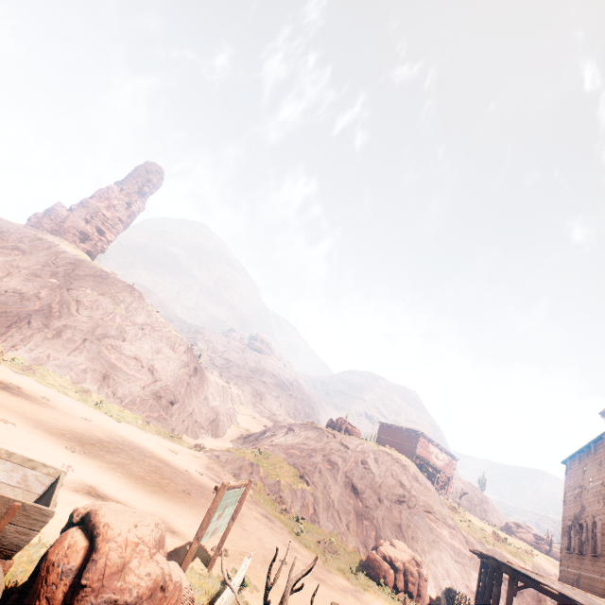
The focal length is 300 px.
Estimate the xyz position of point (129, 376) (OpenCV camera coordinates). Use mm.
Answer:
(-17172, 7386, 30109)

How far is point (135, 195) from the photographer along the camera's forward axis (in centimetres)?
6369

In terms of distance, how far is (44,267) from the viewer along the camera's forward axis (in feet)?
127

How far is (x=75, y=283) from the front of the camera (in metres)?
37.8

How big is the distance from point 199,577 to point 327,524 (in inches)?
712

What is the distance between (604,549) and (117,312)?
42.7 m

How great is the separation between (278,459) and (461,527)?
18514mm

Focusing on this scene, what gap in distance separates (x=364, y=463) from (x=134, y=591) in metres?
29.3

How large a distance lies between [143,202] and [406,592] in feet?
246

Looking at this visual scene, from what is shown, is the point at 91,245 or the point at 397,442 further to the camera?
the point at 91,245

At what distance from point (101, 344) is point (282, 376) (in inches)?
1772

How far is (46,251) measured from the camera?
134ft

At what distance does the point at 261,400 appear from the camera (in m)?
61.8

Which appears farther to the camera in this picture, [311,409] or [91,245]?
[311,409]

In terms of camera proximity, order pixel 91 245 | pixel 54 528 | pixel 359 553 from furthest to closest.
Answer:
1. pixel 91 245
2. pixel 359 553
3. pixel 54 528

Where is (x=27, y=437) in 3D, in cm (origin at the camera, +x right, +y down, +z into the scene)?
(-984, 483, 1084)

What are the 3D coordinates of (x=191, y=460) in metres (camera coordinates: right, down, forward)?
(-8.20, 11.69, 22.33)

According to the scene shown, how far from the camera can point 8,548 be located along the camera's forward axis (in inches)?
143

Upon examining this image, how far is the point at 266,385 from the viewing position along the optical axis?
66.0 m

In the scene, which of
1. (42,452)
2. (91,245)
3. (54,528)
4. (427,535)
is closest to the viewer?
(54,528)

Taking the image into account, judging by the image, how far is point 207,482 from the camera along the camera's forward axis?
60.3ft

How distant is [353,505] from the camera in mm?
24594

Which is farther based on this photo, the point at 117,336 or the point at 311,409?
the point at 311,409
